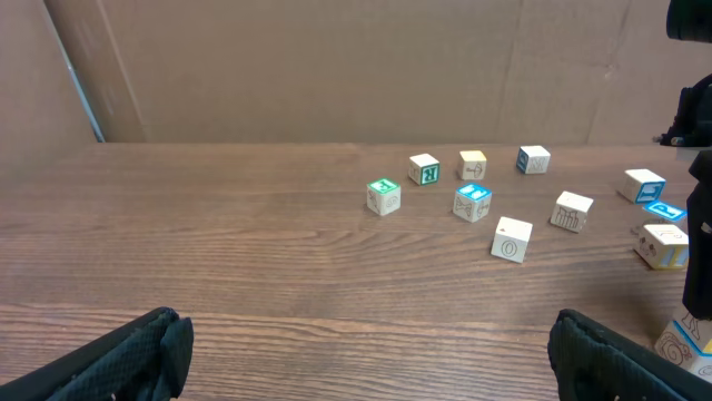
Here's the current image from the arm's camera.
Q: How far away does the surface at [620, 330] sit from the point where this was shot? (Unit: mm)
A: 279 mm
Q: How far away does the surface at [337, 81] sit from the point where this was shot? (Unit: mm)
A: 579 mm
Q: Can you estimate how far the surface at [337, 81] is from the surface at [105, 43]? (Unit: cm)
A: 39.5 cm
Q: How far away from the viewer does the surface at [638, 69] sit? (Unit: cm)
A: 51.9 cm
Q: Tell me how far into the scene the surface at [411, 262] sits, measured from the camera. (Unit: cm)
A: 35.8 cm
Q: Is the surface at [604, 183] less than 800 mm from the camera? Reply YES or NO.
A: YES
